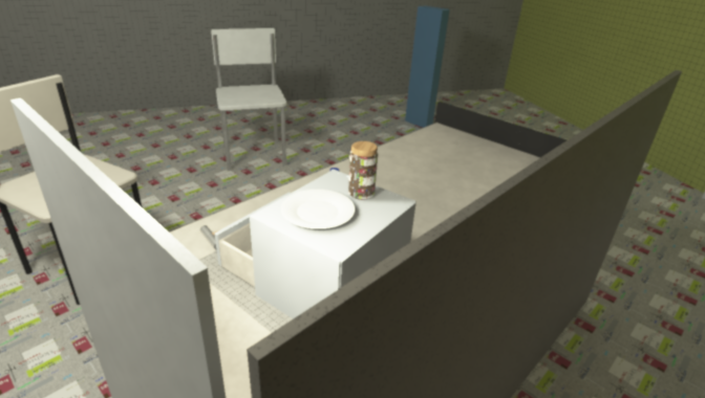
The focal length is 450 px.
what depth is the jar @ (363, 170) at
Give it in centimeters. Round it.
Answer: It's 111 centimeters away.
I want to know how far the jar @ (363, 170) is from the plate @ (317, 208). Give it in centimeters. Round it.
Answer: About 15 centimeters.
How far into the scene is the plate @ (317, 208), counting from the camera, in centimeters? Round it.
Answer: Close to 110 centimeters.
